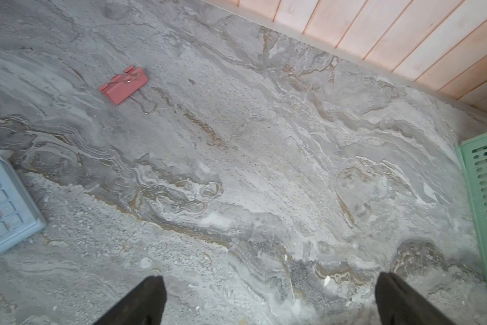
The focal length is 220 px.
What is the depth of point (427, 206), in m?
0.378
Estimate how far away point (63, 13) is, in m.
0.292
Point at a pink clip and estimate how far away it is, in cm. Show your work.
Pixel: (126, 82)
Endpoints: (107, 97), (142, 70)
Apparent size = √((142 − 107)² + (97 − 70)²) = 44 px
Physical size ≈ 5.1 cm
Depth = focal length × physical size ÷ apparent size = 220 × 5.1 ÷ 44 = 25.5 cm
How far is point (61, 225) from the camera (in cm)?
22.1
